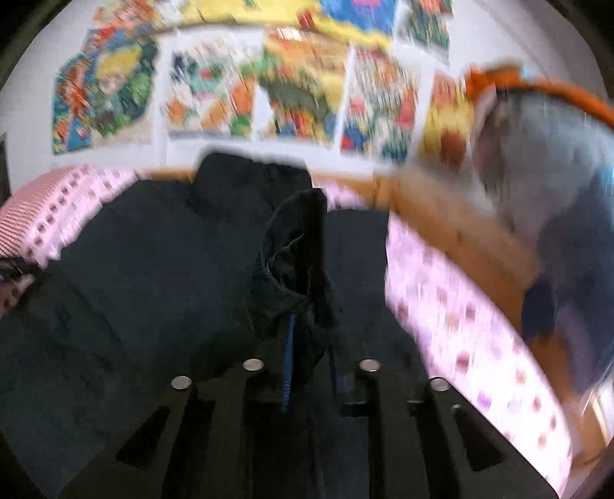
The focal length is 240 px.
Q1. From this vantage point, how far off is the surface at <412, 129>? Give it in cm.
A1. 69.7 cm.

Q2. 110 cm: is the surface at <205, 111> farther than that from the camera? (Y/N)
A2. N.

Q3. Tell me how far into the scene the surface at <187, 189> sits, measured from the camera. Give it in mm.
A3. 408 mm.

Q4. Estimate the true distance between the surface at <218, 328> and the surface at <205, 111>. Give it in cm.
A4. 62.6 cm.

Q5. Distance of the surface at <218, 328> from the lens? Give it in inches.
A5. 7.4 in.

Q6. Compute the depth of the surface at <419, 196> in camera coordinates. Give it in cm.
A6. 61.8 cm.

